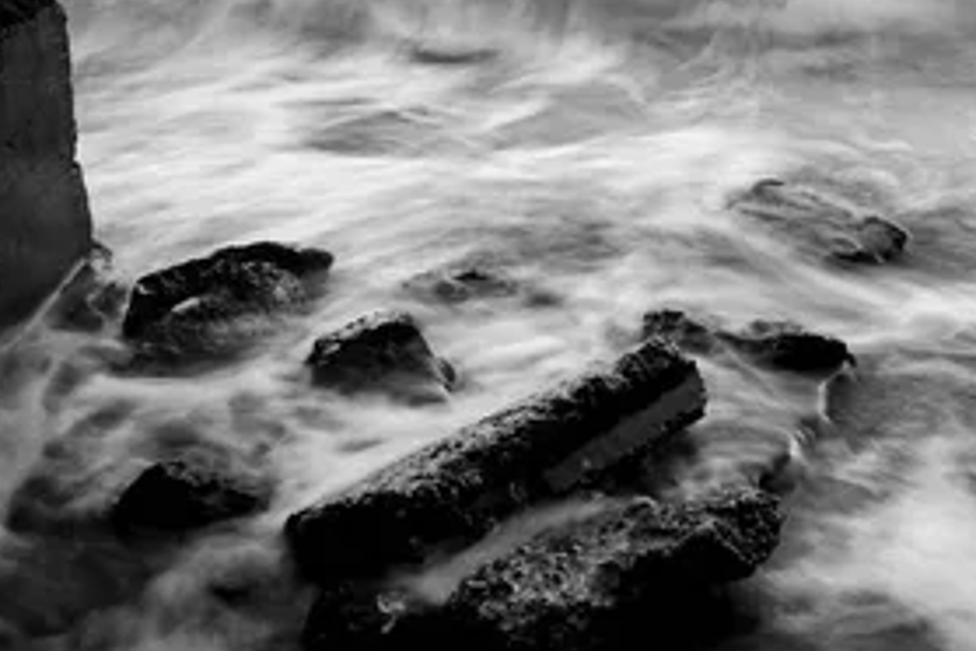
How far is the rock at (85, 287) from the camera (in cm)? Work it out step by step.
Endpoints: (110, 251), (57, 326)
Real size ≈ 28.3 cm
Size in the image = sqrt((110 - 57)^2 + (326 - 251)^2) = 92 px
Focal length ≈ 1370 px
Distance from the camera = focal length * real size / size in the image = 1370 * 28.3 / 92 = 421.4 cm
